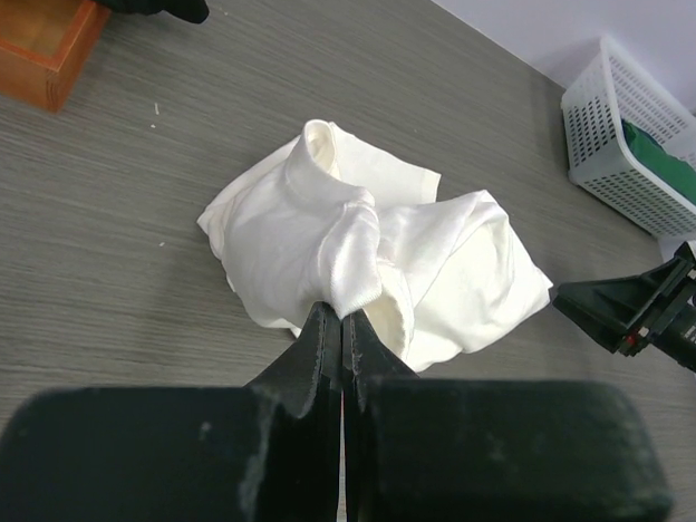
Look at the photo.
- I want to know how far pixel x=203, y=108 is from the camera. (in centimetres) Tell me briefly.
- It's about 37.9 cm away.
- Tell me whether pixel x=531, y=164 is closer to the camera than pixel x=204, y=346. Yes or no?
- No.
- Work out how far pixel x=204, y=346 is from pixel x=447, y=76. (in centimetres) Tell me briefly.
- Around 47.9 cm, point to point.
